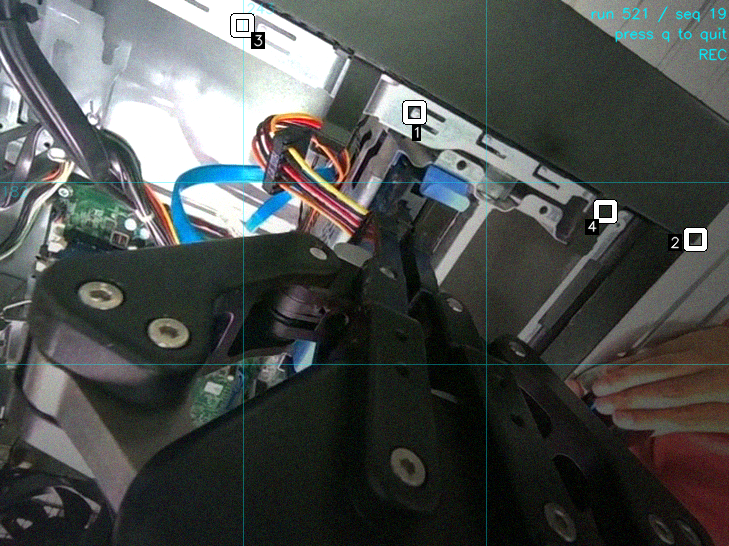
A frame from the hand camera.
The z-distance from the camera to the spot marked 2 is 0.154 meters.
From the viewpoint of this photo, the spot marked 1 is 0.131 meters away.
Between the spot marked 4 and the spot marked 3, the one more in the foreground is the spot marked 3.
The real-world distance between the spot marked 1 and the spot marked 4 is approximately 0.075 meters.
